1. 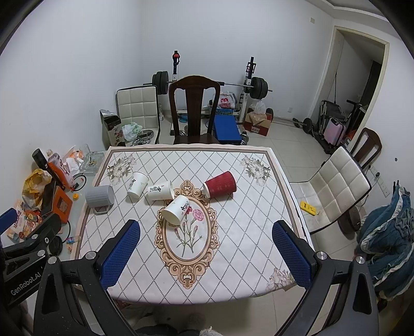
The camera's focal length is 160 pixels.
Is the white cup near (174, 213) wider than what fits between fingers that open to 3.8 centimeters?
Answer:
Yes
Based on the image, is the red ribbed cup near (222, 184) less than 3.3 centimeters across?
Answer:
No
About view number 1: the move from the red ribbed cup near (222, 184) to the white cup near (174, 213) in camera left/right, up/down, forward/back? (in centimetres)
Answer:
left by 15.5, down by 8.3, back by 8.9
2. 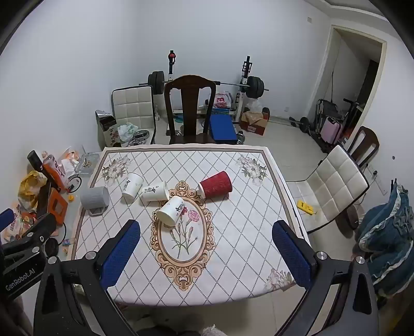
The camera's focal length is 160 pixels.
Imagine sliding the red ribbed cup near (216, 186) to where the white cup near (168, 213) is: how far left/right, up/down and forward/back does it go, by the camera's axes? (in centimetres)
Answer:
left by 15.1, down by 8.1, back by 9.3
